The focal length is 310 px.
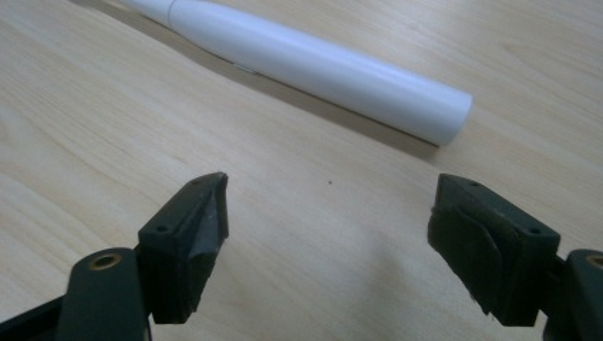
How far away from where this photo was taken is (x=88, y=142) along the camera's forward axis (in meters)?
0.140

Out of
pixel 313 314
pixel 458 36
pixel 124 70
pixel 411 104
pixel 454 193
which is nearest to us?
pixel 454 193

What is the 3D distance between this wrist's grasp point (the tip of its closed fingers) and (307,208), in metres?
0.025

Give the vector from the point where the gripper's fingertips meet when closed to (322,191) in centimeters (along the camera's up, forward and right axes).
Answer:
(-0.3, 2.6, 0.1)

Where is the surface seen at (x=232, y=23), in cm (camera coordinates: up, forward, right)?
(7.3, 15.3, -3.4)

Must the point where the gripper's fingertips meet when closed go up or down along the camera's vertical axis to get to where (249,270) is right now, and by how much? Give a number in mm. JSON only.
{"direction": "down", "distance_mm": 33}

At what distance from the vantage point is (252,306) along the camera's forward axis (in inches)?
4.53

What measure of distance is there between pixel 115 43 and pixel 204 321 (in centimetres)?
15.2

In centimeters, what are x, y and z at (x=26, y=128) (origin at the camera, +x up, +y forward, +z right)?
(1.9, 14.0, -12.6)

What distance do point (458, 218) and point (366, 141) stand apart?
7.5cm

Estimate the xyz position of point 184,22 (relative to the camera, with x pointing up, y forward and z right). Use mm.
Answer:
(77, 158, -60)

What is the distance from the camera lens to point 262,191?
13.6 centimetres

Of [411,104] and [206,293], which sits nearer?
[206,293]

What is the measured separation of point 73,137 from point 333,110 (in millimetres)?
123

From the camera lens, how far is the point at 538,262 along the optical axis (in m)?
0.063

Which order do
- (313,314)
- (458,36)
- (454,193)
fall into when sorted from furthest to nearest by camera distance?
(458,36)
(313,314)
(454,193)

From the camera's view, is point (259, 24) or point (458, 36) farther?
point (458, 36)

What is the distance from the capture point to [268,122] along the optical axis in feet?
0.500

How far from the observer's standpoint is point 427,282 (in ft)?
0.407

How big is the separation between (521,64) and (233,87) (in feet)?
0.568

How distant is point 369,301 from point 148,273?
85 mm

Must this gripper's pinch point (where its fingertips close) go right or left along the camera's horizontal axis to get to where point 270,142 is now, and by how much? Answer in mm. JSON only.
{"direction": "left", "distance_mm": 23}

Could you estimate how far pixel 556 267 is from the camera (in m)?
0.064

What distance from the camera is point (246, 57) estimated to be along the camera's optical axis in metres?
0.153

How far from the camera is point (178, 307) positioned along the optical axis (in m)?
0.065

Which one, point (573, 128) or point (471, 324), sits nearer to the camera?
point (471, 324)

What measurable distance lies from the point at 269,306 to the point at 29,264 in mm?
91
